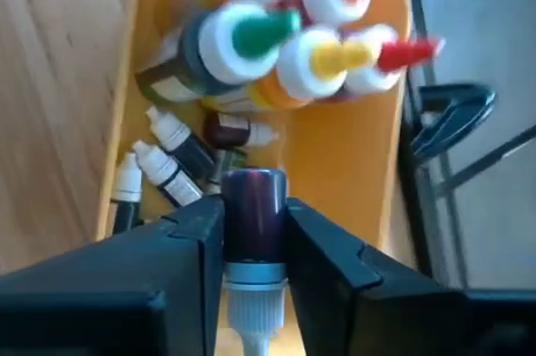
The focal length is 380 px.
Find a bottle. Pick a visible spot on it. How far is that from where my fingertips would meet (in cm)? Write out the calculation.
Where the fingertips would meet: at (257, 211), depth ~ 10.9 cm
Bottle: at (170, 179), depth ~ 21.5 cm
Ahead = object depth - fingertip depth = 21.5 - 10.9 = 10.6 cm
Right of the fingertips ~ -3.9 cm
Down from the fingertips ~ 0.0 cm
Straight-line distance = sqrt(ahead**2 + right**2 + down**2) = sqrt(10.6**2 + (-3.9)**2 + 0.0**2) = 11.3 cm
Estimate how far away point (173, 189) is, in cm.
21.6
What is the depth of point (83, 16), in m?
0.20
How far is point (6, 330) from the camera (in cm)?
3.6
